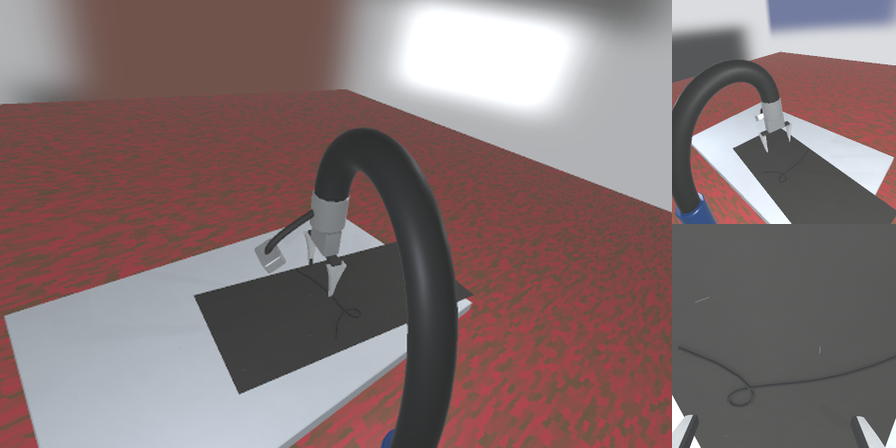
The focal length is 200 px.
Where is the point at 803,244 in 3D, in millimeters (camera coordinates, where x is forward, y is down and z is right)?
(149, -68, 14)

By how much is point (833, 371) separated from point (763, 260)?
0.136 m

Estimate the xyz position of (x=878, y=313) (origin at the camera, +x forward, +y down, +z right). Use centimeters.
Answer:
(18.4, -2.0, 8.5)

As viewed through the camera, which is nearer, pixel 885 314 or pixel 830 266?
pixel 830 266

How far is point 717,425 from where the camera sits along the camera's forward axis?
0.260 meters

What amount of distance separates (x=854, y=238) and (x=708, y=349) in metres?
0.159

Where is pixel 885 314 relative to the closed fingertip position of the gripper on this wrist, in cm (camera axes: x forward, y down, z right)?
(6.4, -7.0, 9.7)

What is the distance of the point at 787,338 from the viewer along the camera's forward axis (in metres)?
0.193

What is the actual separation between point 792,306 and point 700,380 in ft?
0.425

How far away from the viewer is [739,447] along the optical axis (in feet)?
0.949

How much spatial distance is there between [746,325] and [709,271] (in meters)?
0.055

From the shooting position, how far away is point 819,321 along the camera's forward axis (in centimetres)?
18.5

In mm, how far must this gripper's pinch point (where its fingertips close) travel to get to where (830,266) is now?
119

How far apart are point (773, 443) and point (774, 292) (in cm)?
22.5

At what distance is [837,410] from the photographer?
25.6 centimetres

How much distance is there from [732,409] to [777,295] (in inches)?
6.10

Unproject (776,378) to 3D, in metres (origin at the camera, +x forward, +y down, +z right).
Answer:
(0.220, 0.047, -0.008)

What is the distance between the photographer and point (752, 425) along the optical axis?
26.4 centimetres

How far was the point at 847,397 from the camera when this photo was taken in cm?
24.3

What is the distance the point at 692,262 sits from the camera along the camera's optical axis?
0.496 ft

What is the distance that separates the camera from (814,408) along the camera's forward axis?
25.1 centimetres
